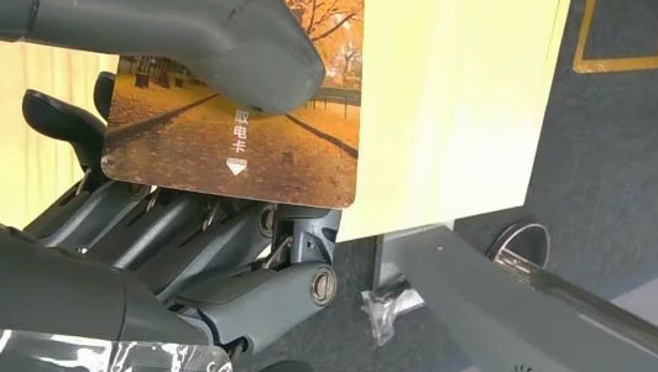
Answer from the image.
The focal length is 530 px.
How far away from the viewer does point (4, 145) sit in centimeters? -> 25
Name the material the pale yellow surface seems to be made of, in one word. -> Wood
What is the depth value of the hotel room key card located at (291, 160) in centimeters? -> 13
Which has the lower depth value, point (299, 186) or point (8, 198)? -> point (299, 186)
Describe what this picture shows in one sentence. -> Dark grey robotic hands hold a card with an autumn scene printed on it, above a pale yellow surface and a dark floor.
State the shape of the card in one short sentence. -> It is a rectangle with rounded corners.
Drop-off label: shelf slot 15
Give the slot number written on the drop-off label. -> Slot 15
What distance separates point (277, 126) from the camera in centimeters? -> 13
